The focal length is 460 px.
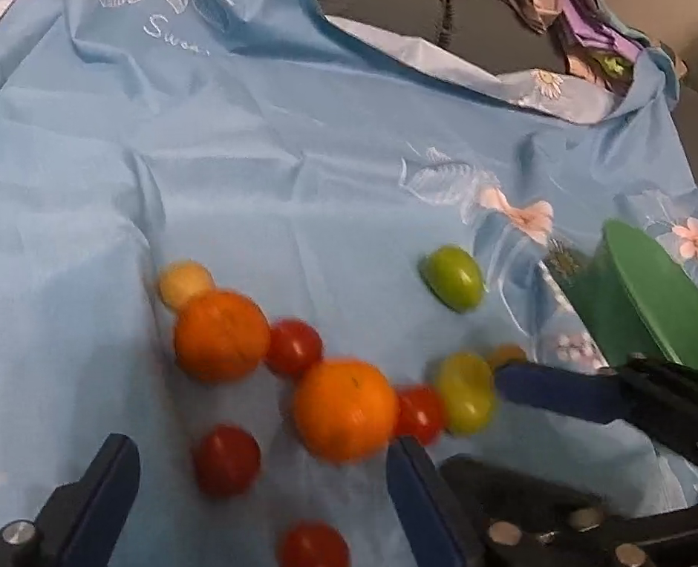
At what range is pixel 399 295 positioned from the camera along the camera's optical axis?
287 millimetres

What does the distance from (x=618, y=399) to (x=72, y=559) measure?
183 mm

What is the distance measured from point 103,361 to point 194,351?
0.125 ft

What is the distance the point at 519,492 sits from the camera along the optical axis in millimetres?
113

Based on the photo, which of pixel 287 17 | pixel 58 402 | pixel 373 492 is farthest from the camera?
pixel 287 17

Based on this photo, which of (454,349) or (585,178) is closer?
(454,349)

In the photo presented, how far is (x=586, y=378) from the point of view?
163 mm

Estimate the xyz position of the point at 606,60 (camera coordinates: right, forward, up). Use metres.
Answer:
(0.485, 0.664, 0.409)

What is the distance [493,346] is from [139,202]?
23.3 cm

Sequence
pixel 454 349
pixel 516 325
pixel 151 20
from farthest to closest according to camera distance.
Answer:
pixel 151 20
pixel 516 325
pixel 454 349

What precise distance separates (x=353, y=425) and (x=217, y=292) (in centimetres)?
8.1

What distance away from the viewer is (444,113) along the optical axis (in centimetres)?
54.8

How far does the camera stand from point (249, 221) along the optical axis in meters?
0.279

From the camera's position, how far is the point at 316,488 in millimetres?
182

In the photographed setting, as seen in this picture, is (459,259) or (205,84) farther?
(205,84)

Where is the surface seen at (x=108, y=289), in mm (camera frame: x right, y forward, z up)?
(-103, 177, -1)

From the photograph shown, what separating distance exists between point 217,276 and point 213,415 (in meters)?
0.083

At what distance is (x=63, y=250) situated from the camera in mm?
184

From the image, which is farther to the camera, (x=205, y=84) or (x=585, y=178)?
(x=585, y=178)

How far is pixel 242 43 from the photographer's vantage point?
1.549ft

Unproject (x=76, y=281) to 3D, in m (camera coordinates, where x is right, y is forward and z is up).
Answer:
(-0.122, 0.180, 0.003)

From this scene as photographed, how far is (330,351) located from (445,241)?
152mm

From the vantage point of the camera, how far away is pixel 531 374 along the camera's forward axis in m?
0.173
